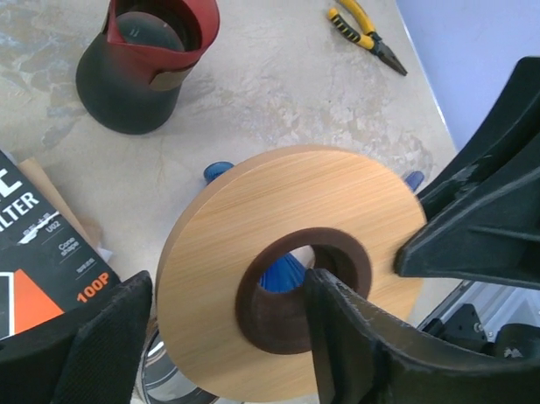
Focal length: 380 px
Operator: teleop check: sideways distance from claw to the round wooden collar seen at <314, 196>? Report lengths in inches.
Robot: 1.2in right
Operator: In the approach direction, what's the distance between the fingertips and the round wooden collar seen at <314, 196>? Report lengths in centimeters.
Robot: 1.3cm
